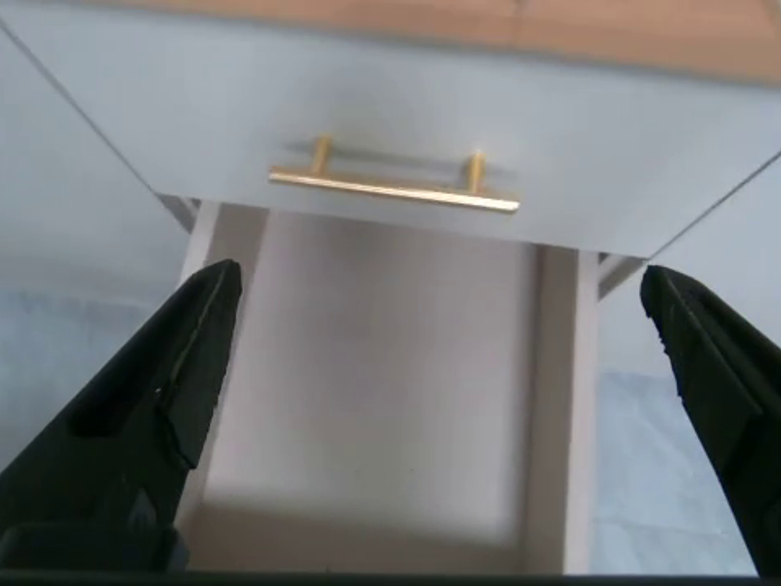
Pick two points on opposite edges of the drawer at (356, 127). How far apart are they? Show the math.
Actual size ≈ 36.7 cm
Edges: (66, 92), (746, 176)
Size in the image = √((746 − 66)² + (176 − 92)²) = 685 px
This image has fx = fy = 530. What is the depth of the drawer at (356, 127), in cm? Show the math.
Depth = focal length × actual size ÷ size in the image = 530 × 36.7 ÷ 685 = 28.4 cm
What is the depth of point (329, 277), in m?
0.605
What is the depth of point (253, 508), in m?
0.525
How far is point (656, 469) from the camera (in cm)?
86.9
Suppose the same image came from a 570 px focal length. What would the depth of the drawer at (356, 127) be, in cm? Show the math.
Depth = focal length × actual size ÷ size in the image = 570 × 36.7 ÷ 685 = 30.5 cm
